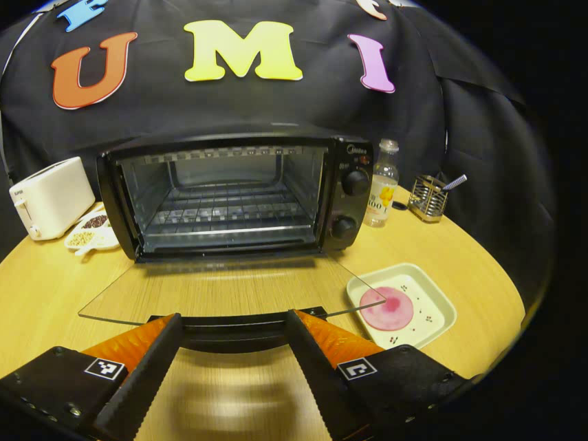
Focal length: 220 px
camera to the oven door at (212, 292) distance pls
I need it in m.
0.244 metres
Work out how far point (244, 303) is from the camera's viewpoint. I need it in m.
0.236 metres
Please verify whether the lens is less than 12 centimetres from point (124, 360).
yes
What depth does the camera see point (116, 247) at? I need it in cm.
28.3 centimetres
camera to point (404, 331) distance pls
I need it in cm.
20.7 centimetres
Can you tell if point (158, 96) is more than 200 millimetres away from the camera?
yes
